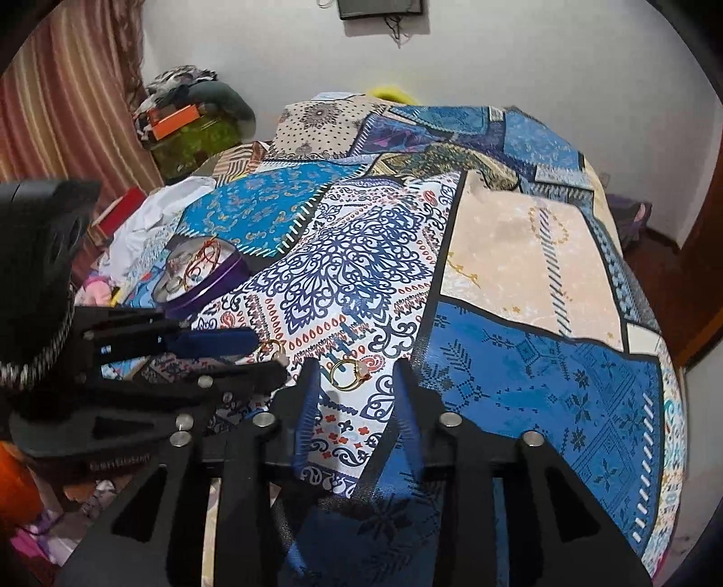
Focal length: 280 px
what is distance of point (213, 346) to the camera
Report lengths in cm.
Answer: 15.1 cm
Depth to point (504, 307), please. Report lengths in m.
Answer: 0.174 m
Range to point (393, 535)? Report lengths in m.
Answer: 0.077 m
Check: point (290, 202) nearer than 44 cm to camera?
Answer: yes
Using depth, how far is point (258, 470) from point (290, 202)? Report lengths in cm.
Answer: 31.3 cm
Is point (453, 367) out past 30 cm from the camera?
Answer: no
